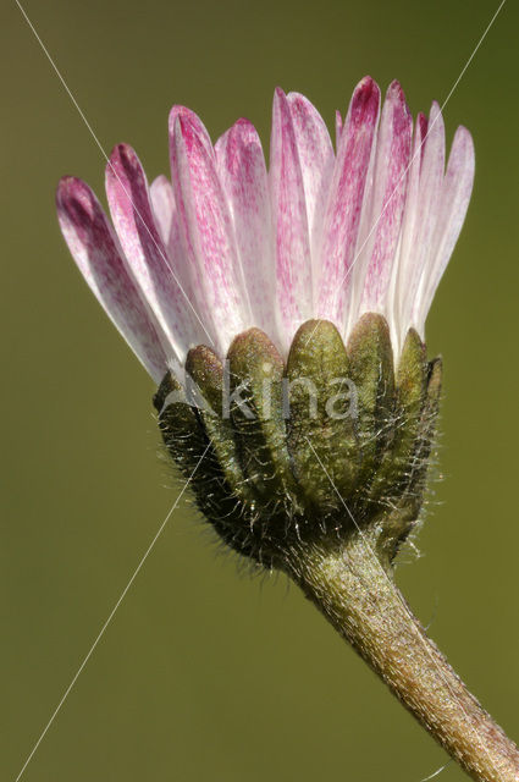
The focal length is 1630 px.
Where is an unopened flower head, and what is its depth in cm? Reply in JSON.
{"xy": [285, 304], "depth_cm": 4.2}
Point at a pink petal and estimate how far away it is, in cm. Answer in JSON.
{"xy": [290, 220], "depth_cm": 4.2}
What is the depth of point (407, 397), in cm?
4.3
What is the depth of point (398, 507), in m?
0.044
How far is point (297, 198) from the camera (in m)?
0.042
